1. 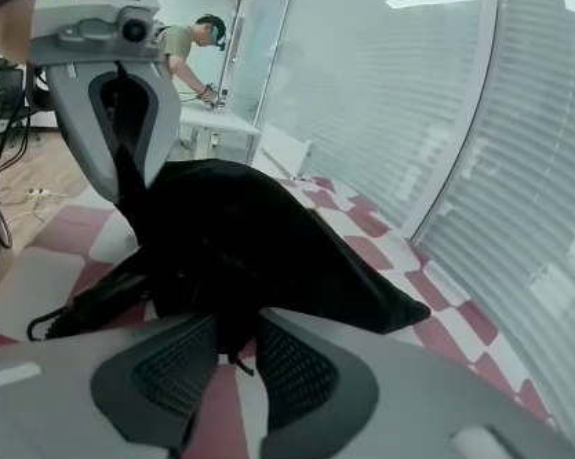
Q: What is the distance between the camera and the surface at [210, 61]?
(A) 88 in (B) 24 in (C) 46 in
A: (A)
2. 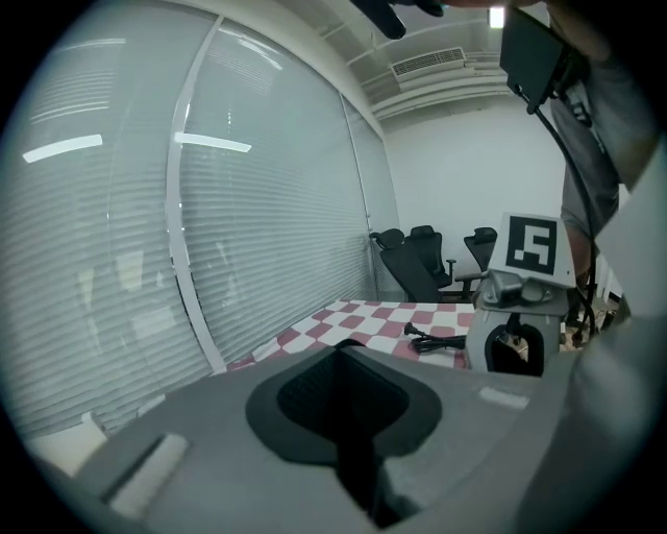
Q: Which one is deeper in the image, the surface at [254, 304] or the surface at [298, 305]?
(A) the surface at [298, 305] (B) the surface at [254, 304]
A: (A)
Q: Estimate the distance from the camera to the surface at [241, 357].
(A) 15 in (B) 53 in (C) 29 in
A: (A)
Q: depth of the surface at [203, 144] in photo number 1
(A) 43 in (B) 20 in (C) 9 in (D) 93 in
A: (A)
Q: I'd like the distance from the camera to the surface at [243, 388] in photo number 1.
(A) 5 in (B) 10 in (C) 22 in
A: (A)
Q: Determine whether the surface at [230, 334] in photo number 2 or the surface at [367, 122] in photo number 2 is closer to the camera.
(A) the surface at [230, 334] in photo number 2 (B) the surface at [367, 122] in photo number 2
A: (A)
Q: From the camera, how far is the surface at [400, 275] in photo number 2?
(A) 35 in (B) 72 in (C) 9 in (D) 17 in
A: (A)
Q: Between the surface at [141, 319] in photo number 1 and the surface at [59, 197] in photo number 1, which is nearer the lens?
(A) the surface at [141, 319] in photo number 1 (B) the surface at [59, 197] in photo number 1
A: (A)
